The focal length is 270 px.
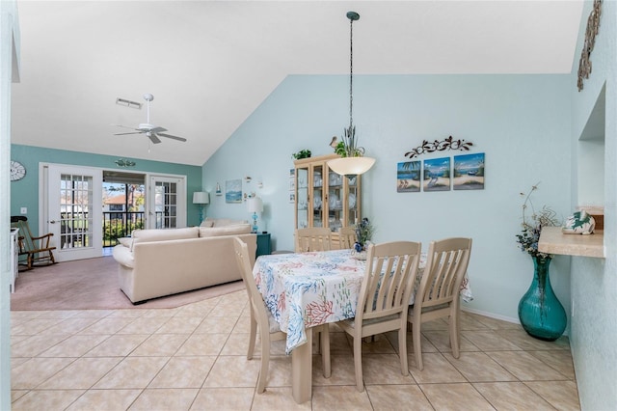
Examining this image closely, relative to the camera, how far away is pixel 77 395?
5.39 feet

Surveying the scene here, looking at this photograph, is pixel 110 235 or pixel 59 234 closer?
pixel 59 234

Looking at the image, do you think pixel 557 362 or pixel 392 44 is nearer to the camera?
pixel 557 362

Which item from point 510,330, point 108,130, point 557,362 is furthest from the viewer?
point 108,130

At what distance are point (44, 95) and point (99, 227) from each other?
9.39ft

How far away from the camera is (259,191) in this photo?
18.5ft

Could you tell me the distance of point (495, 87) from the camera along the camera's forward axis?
2.71 metres

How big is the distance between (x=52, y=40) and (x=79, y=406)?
407 centimetres

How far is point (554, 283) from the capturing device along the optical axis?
2.43 meters

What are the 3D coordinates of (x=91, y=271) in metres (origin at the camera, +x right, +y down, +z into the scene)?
(-3.77, 1.15, 4.61)

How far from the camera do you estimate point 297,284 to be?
1557 mm

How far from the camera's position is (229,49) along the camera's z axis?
3.93m

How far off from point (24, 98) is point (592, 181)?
7003 millimetres

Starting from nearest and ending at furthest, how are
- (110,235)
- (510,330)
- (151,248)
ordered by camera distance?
(510,330)
(151,248)
(110,235)

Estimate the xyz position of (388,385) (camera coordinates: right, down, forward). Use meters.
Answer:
(0.53, 1.18, 1.74)

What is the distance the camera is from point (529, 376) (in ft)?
5.99

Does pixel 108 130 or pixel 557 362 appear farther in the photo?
pixel 108 130

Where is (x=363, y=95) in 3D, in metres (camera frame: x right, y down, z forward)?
(0.77, -1.53, 3.71)

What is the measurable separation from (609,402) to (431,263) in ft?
3.03

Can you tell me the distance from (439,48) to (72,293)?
5.16 m

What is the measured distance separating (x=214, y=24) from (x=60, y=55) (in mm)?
2171

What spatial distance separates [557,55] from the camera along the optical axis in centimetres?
221

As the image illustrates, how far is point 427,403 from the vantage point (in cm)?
158
